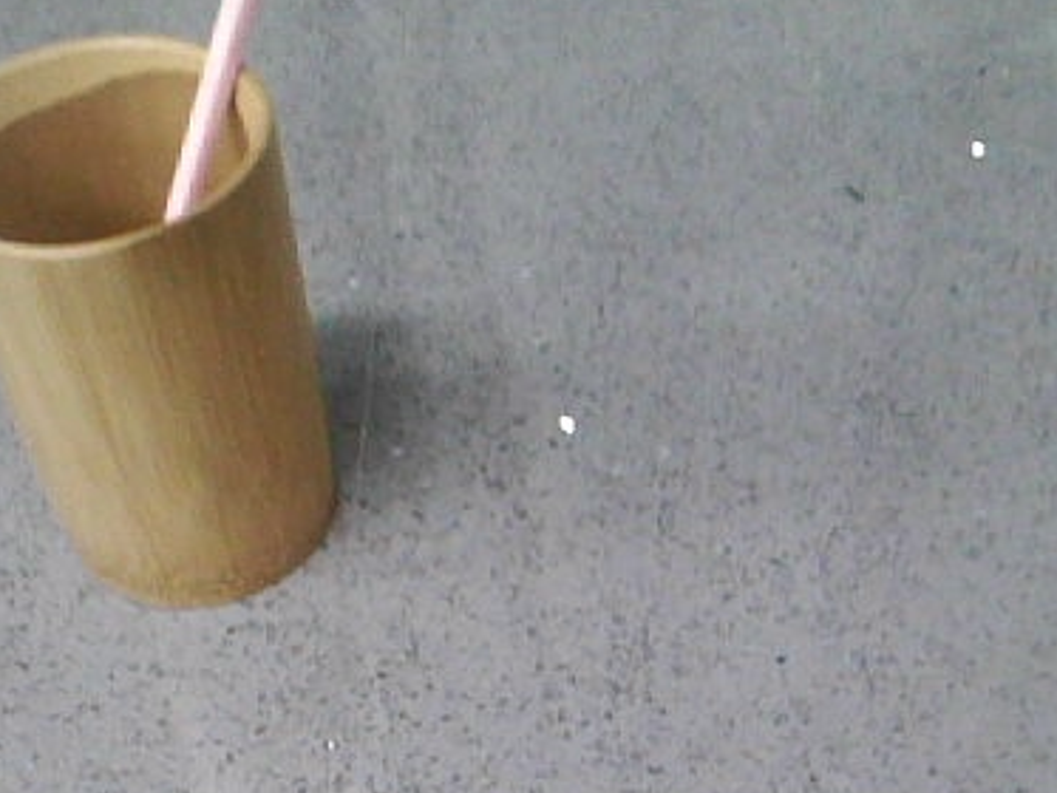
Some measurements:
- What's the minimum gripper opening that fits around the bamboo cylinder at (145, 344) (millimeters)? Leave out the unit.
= 75
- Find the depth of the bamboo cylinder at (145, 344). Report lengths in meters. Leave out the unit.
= 0.311
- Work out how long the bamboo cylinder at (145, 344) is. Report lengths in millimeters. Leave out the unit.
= 147
